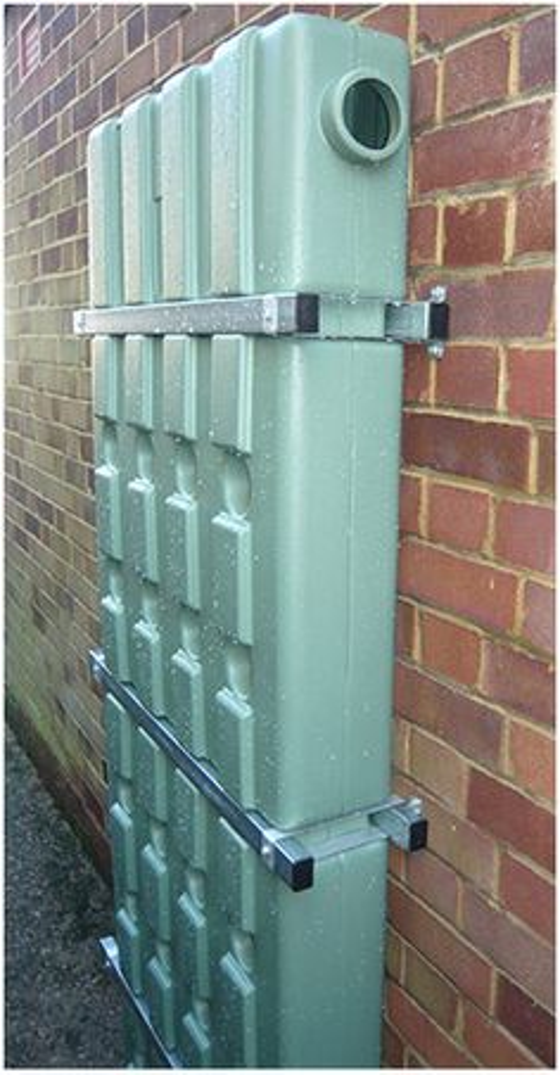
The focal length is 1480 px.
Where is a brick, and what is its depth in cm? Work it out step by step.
Position in the image: (485, 148)
Opposite edges: (416, 169), (549, 129)
Apparent size = √((549 - 416)² + (169 - 129)²) = 139 px
Real size ≈ 14.5 cm
Depth = focal length × real size / apparent size = 1480 × 14.5 / 139 = 154.4 cm
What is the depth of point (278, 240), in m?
1.589
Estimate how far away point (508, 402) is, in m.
1.548
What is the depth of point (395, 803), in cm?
178.0
